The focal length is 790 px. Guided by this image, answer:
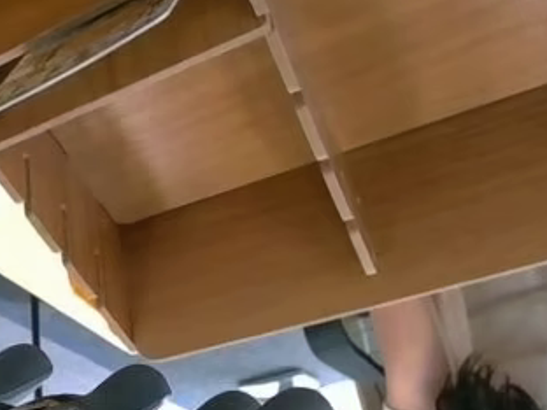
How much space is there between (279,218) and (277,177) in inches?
0.67

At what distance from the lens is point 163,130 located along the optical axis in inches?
11.22

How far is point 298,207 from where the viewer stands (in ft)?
0.977

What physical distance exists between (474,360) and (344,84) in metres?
0.716

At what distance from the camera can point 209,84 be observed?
0.274 metres

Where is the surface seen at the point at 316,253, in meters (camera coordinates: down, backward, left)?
(0.017, -0.287, -0.014)

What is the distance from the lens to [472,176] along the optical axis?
0.283 m

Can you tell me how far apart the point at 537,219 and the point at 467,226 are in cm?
2.1

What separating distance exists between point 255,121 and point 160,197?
50mm

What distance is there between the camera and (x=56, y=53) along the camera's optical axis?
0.625ft

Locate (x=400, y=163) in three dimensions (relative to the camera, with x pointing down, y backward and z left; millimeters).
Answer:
(-14, -293, -43)

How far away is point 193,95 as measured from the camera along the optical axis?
0.276 meters

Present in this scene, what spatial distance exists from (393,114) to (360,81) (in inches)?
0.78

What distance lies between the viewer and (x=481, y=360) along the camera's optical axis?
0.932 metres

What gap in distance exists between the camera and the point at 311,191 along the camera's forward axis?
0.980 ft

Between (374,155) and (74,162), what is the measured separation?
110mm

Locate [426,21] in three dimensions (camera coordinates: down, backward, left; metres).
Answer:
(-0.058, -0.266, -0.047)

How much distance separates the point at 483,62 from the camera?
0.279 meters
